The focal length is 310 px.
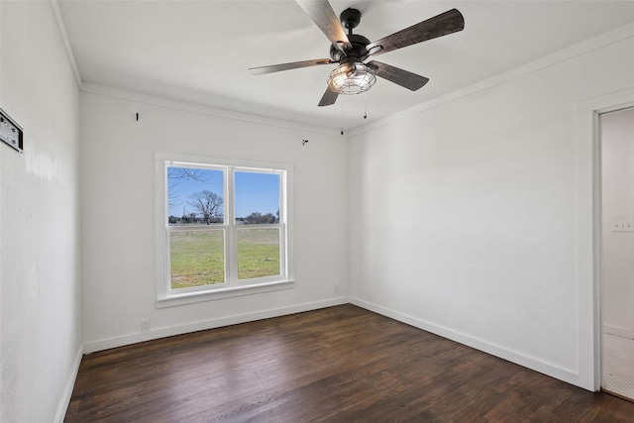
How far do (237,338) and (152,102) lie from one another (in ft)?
9.21

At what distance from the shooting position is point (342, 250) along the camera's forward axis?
4.85m

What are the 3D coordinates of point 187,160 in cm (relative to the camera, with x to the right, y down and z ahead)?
(-153, -60, 362)

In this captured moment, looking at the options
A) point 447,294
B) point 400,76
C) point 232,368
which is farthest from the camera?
point 447,294

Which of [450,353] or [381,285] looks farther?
[381,285]

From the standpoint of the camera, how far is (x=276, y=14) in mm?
2037

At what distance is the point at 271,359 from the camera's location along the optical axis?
116 inches

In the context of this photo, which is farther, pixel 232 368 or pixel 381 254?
pixel 381 254

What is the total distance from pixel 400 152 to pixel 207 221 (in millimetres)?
2656

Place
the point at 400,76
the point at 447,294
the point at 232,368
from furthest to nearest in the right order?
the point at 447,294, the point at 232,368, the point at 400,76

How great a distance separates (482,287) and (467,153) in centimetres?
140

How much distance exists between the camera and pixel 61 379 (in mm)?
2115

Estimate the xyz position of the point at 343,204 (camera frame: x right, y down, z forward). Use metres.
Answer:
(0.42, -0.11, 4.88)

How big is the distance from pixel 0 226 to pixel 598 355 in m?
3.72

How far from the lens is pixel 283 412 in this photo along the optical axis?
2141 mm

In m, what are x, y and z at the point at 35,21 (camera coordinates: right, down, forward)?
(-1.45, -0.98, 1.57)

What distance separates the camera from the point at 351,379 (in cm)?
256

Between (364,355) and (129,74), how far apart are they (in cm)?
352

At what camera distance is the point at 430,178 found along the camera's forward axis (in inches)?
143

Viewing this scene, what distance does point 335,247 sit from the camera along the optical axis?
188 inches

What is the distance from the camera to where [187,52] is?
2.52m

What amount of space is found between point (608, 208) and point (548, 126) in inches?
73.9

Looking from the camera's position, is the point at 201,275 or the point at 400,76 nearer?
the point at 400,76
